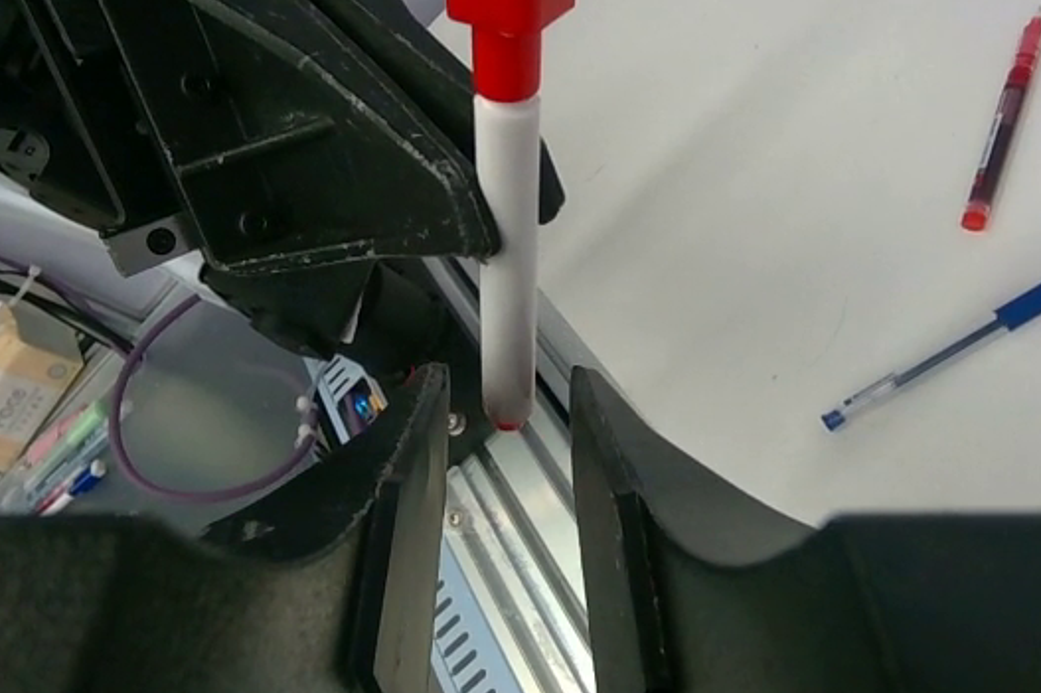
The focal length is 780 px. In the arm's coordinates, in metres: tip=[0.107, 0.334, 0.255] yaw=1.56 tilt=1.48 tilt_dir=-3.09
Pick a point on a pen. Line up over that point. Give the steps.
Pen: pixel (1008, 113)
Spot straight below the gripper: (848, 602)
Offset right in the image ≈ 0.124 m
Offset up in the image ≈ 0.198 m
Image right, in the arm's axes = (cos(yaw), sin(yaw)) = (cos(1.56), sin(1.56)) = (0.011, 1.000)
Image up, in the arm's axes = (-sin(yaw), cos(yaw)) = (-1.000, 0.011)
Move = offset right × image right + offset up × image up = 0.124 × (0.011, 1.000) + 0.198 × (-1.000, 0.011) = (-0.197, 0.126) m
Goal = tip + move = (0.107, 0.334) + (-0.197, 0.126) = (-0.090, 0.460) m
Length of the move = √((-0.197)² + 0.126²) = 0.234 m
Lined up to begin with (within 0.02 m)? 0.234 ≥ 0.02, so no
